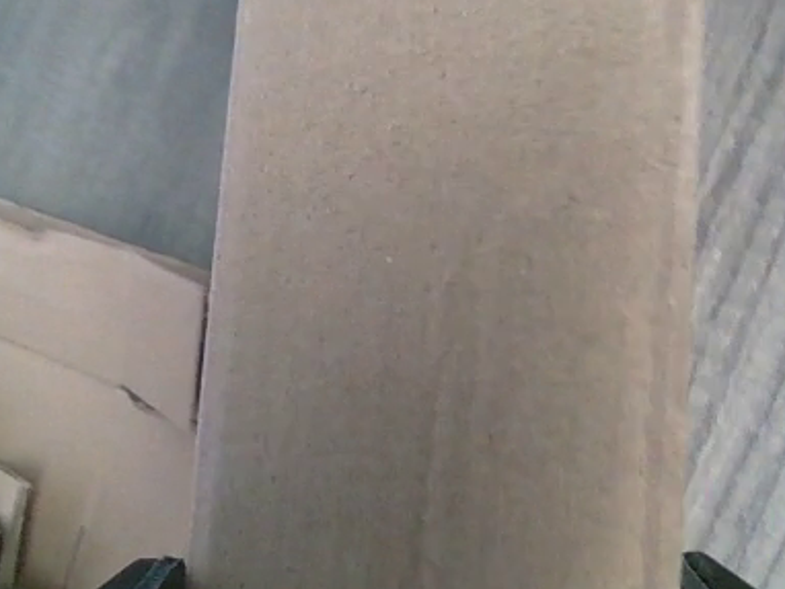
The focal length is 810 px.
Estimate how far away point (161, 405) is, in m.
0.312
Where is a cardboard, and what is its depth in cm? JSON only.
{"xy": [442, 438], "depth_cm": 7.6}
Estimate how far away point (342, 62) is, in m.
0.083
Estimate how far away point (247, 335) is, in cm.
8.4
